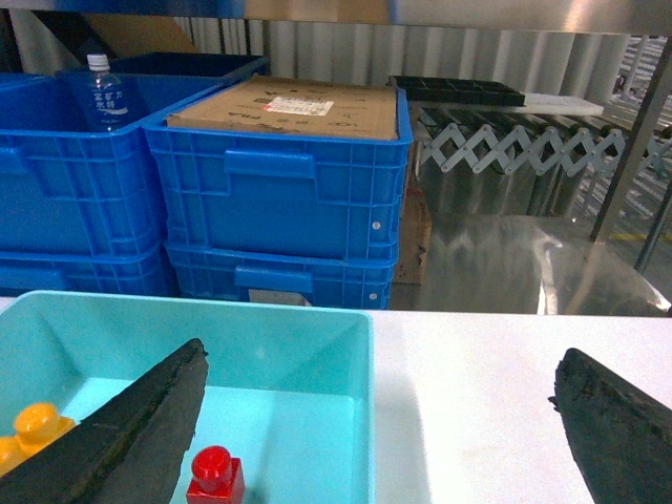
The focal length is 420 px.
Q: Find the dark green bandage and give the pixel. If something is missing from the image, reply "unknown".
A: unknown
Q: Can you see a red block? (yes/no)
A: yes
